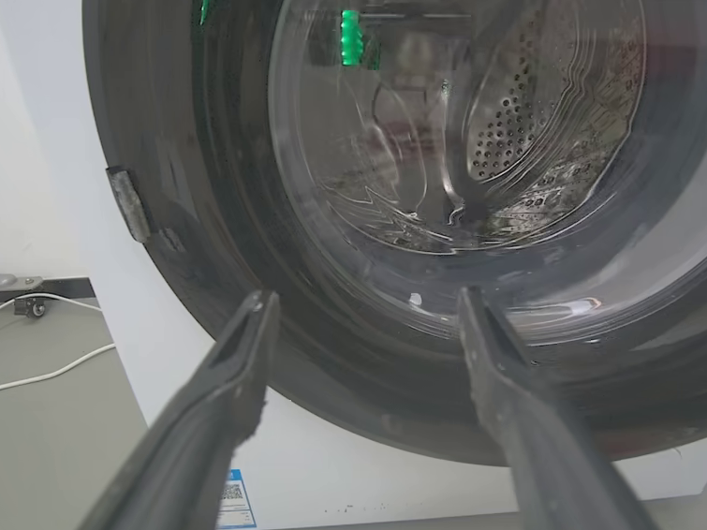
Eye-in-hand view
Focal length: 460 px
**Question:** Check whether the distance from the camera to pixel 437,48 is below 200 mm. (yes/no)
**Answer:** no

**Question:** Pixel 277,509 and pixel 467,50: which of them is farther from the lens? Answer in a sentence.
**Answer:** The more distant is pixel 277,509.

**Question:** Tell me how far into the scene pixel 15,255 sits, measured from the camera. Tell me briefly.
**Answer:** Roughly 1036 mm from the viewpoint.

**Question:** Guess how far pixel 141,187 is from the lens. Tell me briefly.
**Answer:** About 287 mm from the camera.

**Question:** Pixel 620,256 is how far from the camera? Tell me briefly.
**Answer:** Depth: 374 mm.

